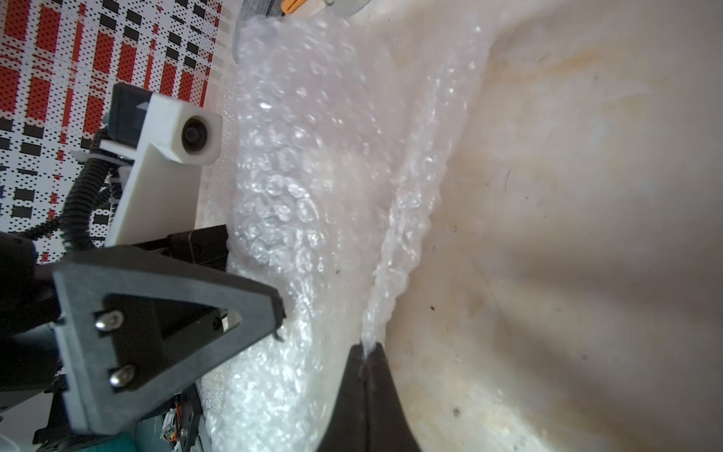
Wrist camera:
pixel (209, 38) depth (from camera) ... 61.3 cm
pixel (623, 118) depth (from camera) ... 9.0 cm
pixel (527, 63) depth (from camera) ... 11.3 cm
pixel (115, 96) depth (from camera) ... 13.7 cm
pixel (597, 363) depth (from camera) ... 8.8 cm
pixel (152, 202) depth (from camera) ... 14.4 cm
